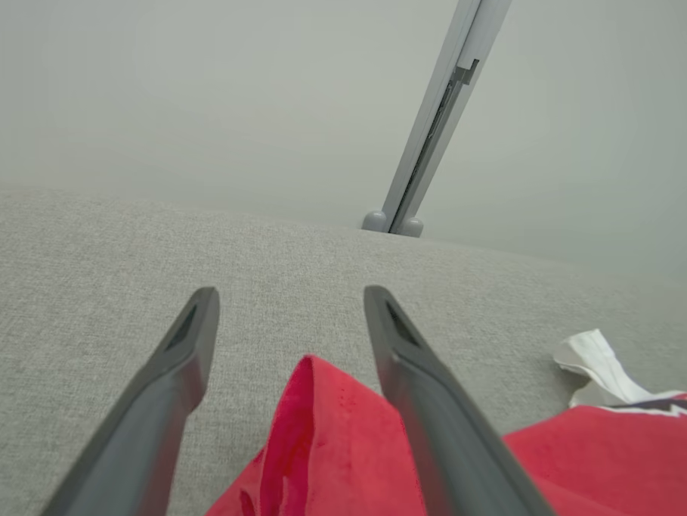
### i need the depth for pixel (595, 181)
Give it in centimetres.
71.6 cm

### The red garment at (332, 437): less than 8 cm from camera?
no

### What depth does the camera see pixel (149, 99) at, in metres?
0.534 m

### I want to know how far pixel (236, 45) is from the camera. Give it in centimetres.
51.4 cm

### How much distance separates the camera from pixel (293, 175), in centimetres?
64.0 cm

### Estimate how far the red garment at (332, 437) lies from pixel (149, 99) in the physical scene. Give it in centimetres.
59.6 cm

